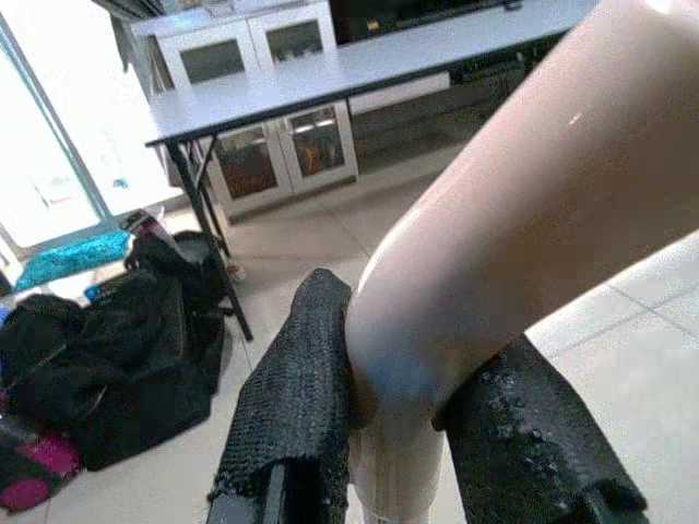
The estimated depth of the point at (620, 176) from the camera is 6 cm.
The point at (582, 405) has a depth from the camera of 6 cm.
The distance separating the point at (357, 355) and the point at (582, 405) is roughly 3 cm.
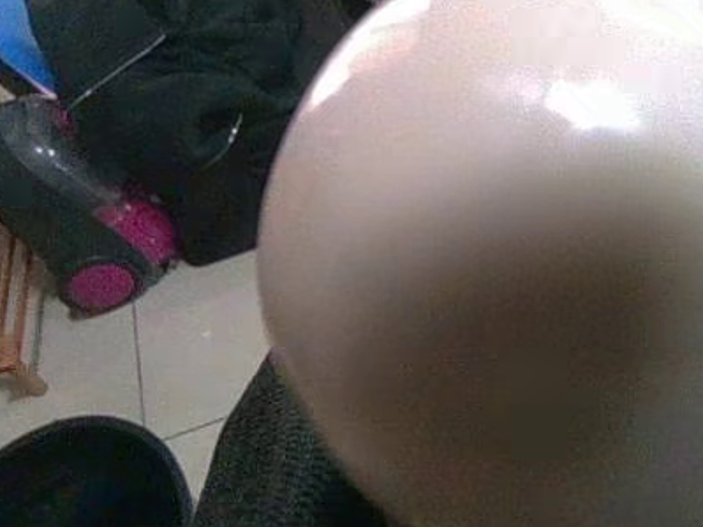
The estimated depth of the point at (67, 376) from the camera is 103 cm.
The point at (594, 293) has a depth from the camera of 5 cm.
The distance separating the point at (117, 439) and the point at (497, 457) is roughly 70 cm.
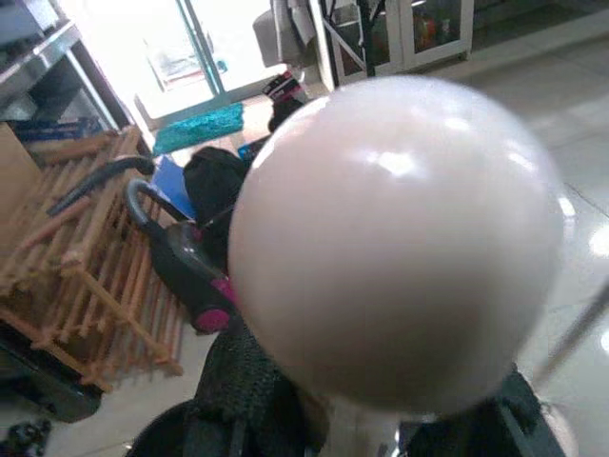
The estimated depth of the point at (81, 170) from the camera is 101 cm.
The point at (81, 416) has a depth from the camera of 99 cm.
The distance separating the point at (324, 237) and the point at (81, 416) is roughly 120 cm.
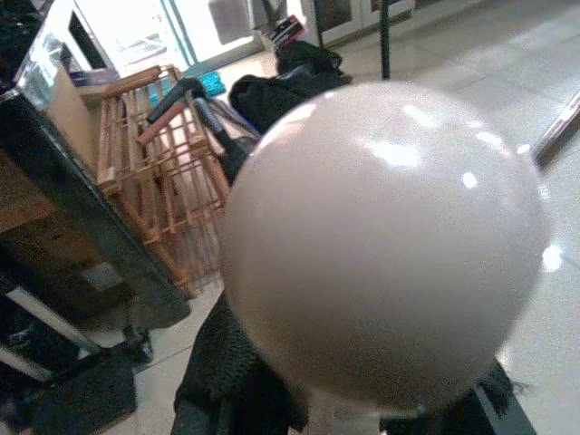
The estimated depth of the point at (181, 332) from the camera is 100 cm.
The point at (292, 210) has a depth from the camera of 5 cm.
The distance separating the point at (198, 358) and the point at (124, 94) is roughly 119 cm.
